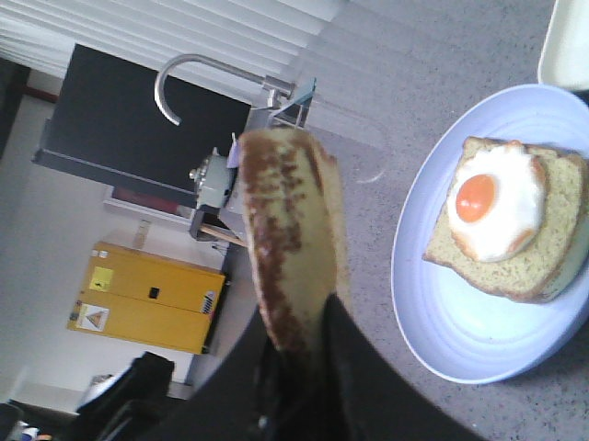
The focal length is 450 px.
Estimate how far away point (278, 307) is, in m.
0.09
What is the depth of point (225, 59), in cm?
170.5
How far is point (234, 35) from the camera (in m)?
1.45
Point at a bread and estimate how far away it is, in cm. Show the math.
Location: (291, 186)
Edge pixels: (284, 129), (311, 374)
Span in the image = √((311 - 284)² + (374 - 129)²) = 246 px
Real span ≈ 5.3 cm
Depth = focal length × real span / span in the image = 450 × 5.3 / 246 = 9.7 cm
